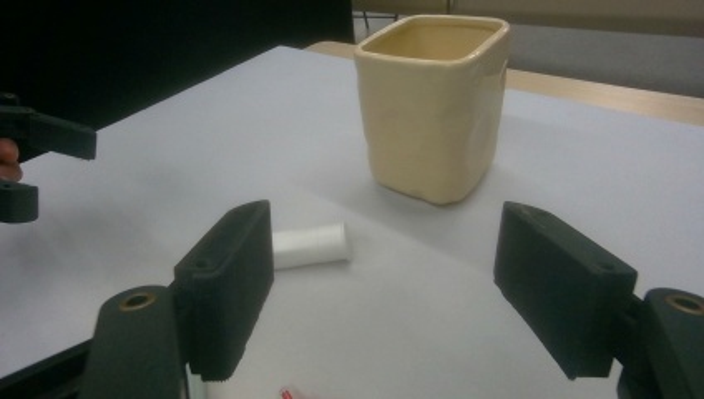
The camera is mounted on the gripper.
Length of the straight line joining the surface at (226, 256) and the smooth glazed look seen at (434, 107)?
A: 8.0 cm B: 17.4 cm
B: 17.4 cm

How far into the scene is the surface at (213, 95), counting from the camera?
A: 24.2 cm B: 48.9 cm C: 12.0 cm
B: 48.9 cm

Where along the depth axis is the smooth glazed look seen at (434, 107), counting from the camera?
A: 21.4 cm B: 43.5 cm C: 179.1 cm D: 88.3 cm
A: 21.4 cm

How much more depth does the surface at (223, 142) have than the surface at (75, 236)?
A: 8.7 cm B: 16.8 cm
A: 8.7 cm

Which has the larger distance to the camera, the surface at (429, 270) or the surface at (226, 256)?
A: the surface at (429, 270) B: the surface at (226, 256)
A: the surface at (429, 270)

Determine whether the surface at (601, 301) or the surface at (596, 148) is closer to the camera.
A: the surface at (601, 301) B: the surface at (596, 148)
A: the surface at (601, 301)

